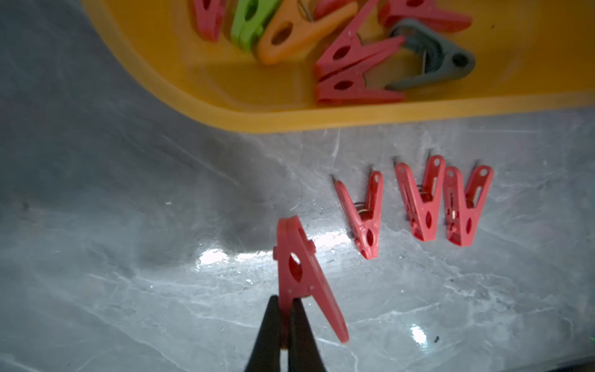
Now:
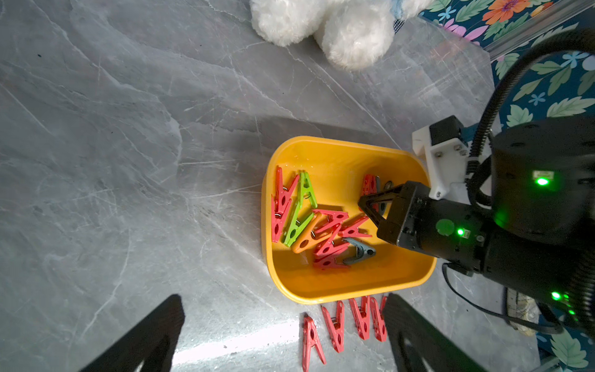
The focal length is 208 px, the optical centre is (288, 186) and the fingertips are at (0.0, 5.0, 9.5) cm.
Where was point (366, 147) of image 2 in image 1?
out of view
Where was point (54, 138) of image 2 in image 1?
out of view
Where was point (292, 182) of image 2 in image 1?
out of view
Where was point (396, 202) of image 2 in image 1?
out of view
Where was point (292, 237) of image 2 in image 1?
[251, 18]
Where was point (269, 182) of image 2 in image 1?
out of view
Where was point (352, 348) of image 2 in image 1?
[397, 254]
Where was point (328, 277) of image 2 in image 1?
[344, 110]
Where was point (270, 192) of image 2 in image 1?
out of view
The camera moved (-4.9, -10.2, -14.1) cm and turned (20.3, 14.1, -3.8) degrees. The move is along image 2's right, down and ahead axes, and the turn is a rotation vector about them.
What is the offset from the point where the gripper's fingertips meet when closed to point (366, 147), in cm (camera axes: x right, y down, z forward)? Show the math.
In image 1: out of view, so can't triangulate
Depth: about 25.9 cm
Right of the camera: about 9.8 cm
Down from the camera: about -4.6 cm
From the fingertips = (right, down, depth) - fingertips = (9.8, -4.6, 25.9) - (0.0, 5.0, 9.5) = (9.8, -9.6, 16.4) cm
Is that point where the fingertips would close? no
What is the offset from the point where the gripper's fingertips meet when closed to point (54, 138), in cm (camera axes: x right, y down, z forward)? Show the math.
In image 1: out of view, so can't triangulate
Depth: about 20.2 cm
Right of the camera: about -22.8 cm
Down from the camera: about -4.5 cm
From the fingertips = (right, down, depth) - fingertips = (-22.8, -4.5, 20.2) - (0.0, 5.0, 9.5) = (-22.8, -9.5, 10.7) cm
Is that point where the fingertips would close? no
